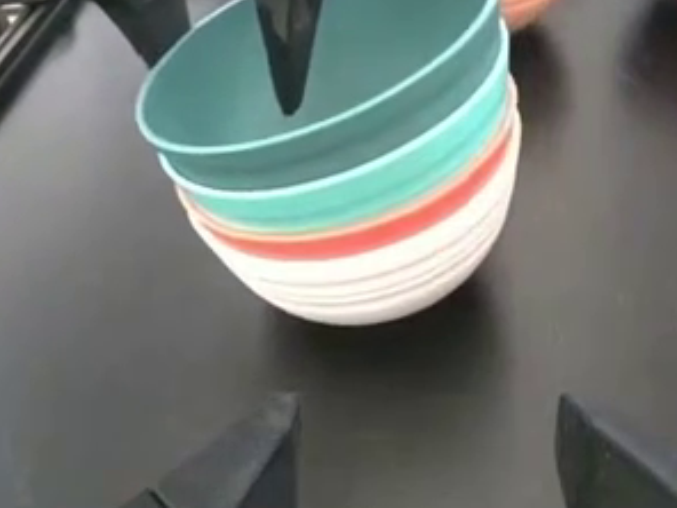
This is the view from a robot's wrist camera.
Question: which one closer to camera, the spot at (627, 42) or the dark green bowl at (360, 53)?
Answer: the dark green bowl at (360, 53)

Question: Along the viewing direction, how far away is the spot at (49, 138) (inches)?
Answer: approximately 20.6 inches

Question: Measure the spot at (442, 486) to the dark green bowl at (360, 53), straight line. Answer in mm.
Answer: approximately 203 millimeters

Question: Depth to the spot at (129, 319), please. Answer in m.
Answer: approximately 0.386 meters

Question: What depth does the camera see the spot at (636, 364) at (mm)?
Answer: approximately 315 millimeters

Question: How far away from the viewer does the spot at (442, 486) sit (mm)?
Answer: approximately 290 millimeters

